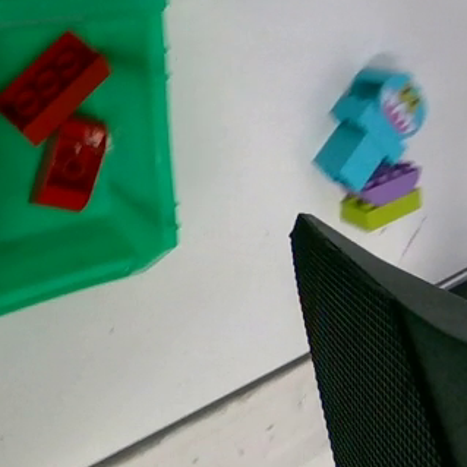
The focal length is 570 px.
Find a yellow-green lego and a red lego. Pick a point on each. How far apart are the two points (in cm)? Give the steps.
Yellow-green lego: pixel (357, 213), depth ≈ 48.2 cm
Red lego: pixel (68, 73), depth ≈ 32.7 cm
Difference across the image ≈ 23.9 cm
Depth difference = 48.2 - 32.7 = 15.5 cm
Distance = √(difference across the image² + depth difference²) = √(23.9² + 15.5²) = 28.5 cm
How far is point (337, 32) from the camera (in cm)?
44.9
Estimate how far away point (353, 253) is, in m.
0.11
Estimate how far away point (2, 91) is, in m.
0.34
